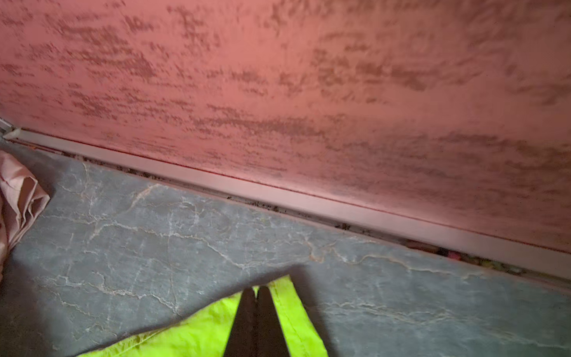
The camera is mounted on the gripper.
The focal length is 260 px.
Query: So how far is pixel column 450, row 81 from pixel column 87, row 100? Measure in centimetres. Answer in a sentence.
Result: The distance from pixel column 450, row 81 to pixel column 87, row 100 is 33.7 centimeters.
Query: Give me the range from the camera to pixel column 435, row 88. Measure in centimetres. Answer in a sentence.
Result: The distance between the lens and pixel column 435, row 88 is 14.2 centimeters.
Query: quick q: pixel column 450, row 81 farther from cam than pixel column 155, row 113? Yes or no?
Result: no
